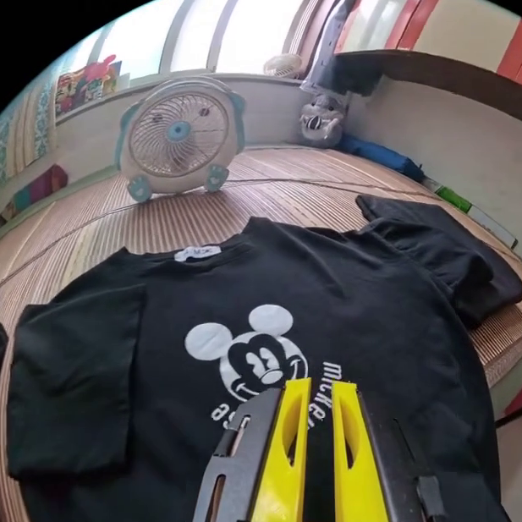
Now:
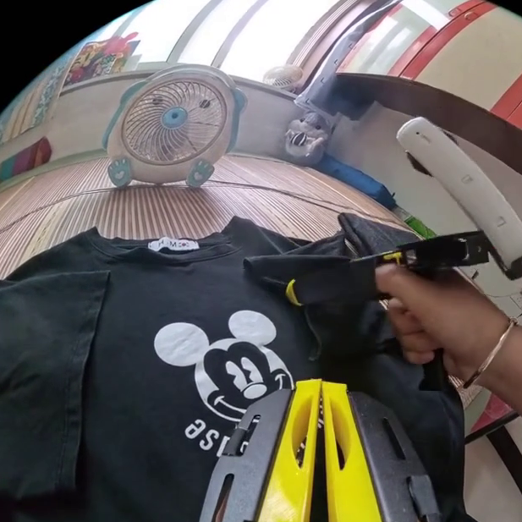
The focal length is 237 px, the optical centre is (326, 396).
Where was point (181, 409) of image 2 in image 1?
[209, 395]
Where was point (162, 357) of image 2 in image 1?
[192, 354]
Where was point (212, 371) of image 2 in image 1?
[235, 362]
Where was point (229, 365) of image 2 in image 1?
[249, 355]
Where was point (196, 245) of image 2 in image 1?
[218, 250]
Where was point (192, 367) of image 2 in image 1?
[218, 360]
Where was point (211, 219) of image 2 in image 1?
[231, 221]
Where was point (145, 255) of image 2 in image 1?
[173, 266]
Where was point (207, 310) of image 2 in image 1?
[230, 309]
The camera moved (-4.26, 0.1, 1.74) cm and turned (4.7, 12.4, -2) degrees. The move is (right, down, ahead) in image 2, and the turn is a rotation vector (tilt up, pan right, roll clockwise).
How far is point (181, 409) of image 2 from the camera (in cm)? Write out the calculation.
In image 1: (209, 395)
Lens distortion: too large to triangulate
Depth ≈ 17.1 cm
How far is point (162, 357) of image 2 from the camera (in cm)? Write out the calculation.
In image 1: (192, 354)
Lens distortion: too large to triangulate
Depth ≈ 18.1 cm
